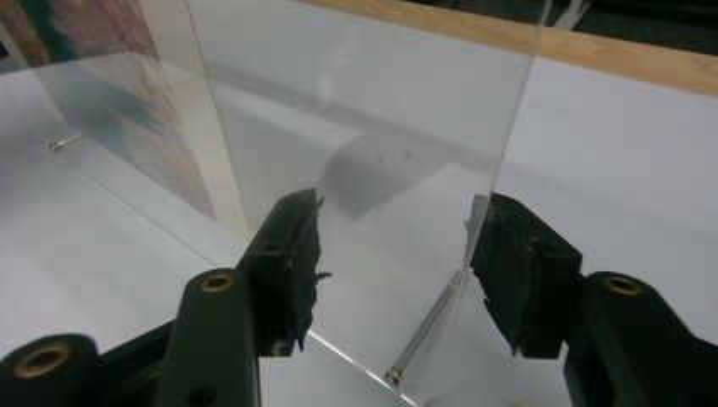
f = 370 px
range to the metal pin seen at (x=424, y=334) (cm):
17.9
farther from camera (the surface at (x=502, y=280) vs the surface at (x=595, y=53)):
surface at (x=595, y=53)
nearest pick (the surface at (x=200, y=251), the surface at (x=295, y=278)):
surface at (x=295, y=278)
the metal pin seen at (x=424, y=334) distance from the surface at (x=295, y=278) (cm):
12.3
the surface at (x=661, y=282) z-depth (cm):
18.1
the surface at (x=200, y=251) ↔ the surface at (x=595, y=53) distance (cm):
36.4
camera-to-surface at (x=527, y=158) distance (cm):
23.9
